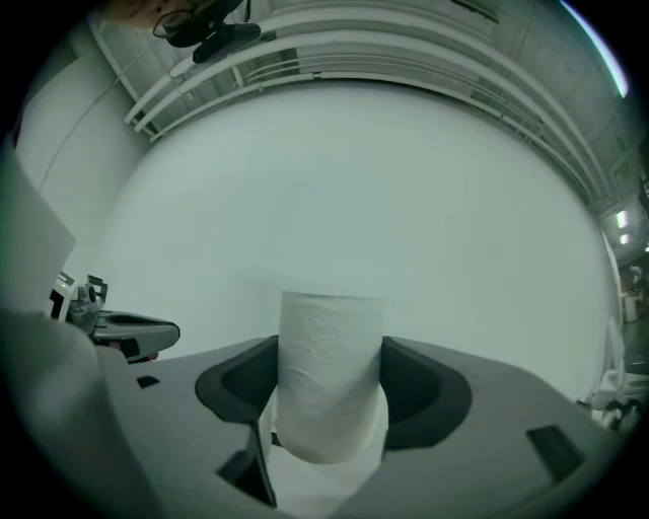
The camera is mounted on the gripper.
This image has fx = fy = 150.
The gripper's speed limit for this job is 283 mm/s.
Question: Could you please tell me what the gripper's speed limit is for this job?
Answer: The gripper's speed limit for this job is 283 mm/s.

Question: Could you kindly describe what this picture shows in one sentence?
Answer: A fisheye view shows a gripper with black fingertips holding a white paper roll in front of a large, plain white surface, with pale pipes or rails along the top.

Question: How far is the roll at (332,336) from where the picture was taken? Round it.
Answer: about 3 inches

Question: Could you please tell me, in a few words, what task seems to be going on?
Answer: Gripping a white paper roll

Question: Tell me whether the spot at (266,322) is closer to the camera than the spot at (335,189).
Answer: yes

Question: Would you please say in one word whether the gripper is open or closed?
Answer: Closed

